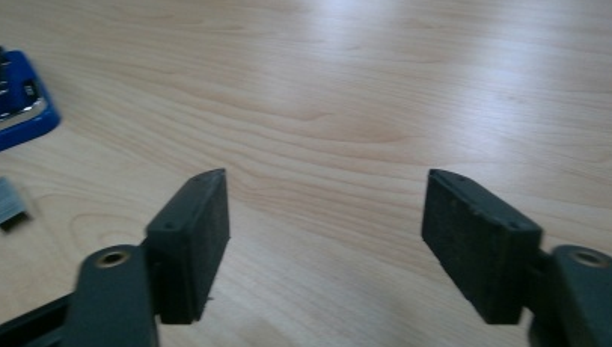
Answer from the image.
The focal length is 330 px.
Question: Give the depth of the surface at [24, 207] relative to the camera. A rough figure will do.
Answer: about 0.16 m

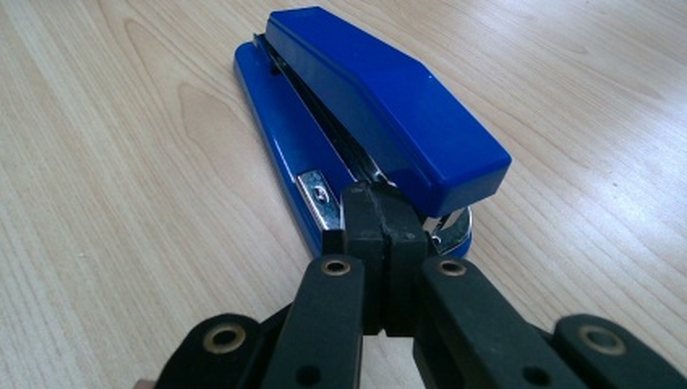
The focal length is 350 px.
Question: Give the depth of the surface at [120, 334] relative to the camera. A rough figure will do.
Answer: about 0.10 m

